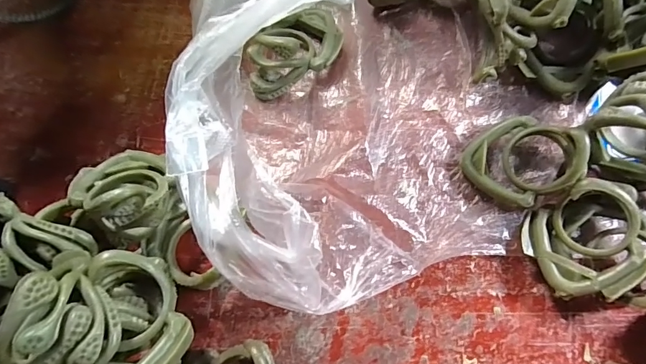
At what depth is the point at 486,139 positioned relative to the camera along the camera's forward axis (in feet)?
0.438

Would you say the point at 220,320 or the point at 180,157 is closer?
the point at 180,157

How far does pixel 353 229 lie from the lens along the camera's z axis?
0.130 m

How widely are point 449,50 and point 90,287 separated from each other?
0.459 feet

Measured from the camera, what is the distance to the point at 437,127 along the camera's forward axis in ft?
0.472

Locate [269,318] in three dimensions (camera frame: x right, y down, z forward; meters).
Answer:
(-0.018, 0.046, 0.138)

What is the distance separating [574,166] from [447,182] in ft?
0.134

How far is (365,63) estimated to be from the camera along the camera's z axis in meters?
0.147

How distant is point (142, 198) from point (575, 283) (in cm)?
13.2

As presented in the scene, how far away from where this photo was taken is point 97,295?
0.342 feet

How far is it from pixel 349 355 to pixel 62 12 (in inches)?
6.85

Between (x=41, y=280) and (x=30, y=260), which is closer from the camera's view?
(x=41, y=280)

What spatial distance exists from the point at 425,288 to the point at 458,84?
0.077m

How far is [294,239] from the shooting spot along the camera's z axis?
3.81 inches

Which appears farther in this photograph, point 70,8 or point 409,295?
point 70,8

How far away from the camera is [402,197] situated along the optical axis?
138mm

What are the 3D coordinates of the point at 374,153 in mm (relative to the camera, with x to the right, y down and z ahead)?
(19, -10, 140)

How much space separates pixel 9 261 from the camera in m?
0.119

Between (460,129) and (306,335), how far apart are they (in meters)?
0.091

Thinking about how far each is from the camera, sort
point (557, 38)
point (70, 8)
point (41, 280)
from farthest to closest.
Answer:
point (70, 8) > point (557, 38) > point (41, 280)

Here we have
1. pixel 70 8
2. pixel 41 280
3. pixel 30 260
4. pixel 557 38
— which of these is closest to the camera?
pixel 41 280

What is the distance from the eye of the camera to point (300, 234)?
97 millimetres

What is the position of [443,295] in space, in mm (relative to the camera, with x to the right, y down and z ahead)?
(41, 38, 132)
